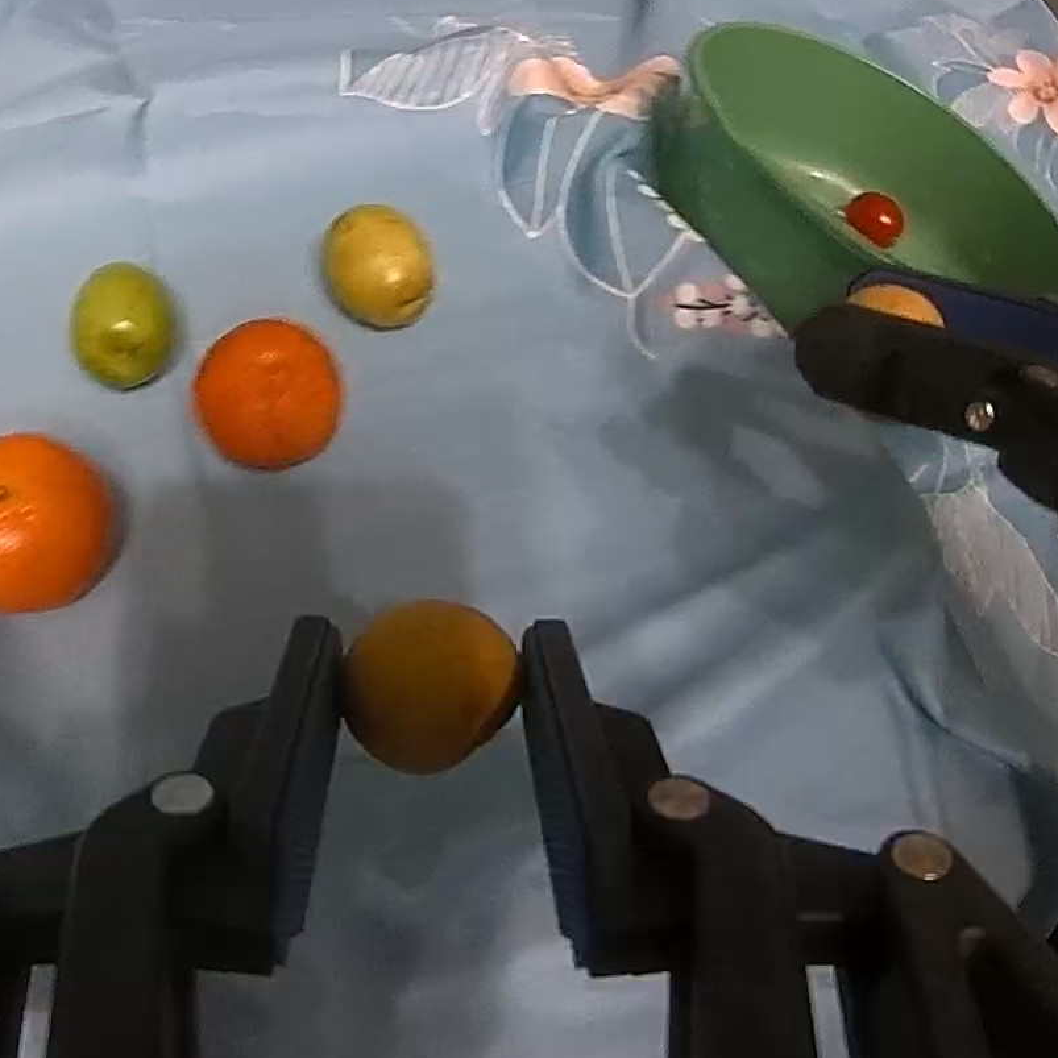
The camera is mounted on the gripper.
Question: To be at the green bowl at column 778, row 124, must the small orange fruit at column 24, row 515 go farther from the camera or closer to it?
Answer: Farther

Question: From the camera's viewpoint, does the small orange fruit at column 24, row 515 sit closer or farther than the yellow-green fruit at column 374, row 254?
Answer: Closer

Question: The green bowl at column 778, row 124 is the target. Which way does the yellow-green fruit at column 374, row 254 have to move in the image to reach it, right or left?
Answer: Right

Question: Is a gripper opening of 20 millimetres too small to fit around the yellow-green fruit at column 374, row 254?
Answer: Yes

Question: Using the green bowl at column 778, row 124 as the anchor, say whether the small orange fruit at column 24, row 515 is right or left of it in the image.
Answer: Left

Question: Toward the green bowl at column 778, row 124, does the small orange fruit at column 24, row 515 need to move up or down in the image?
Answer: Up

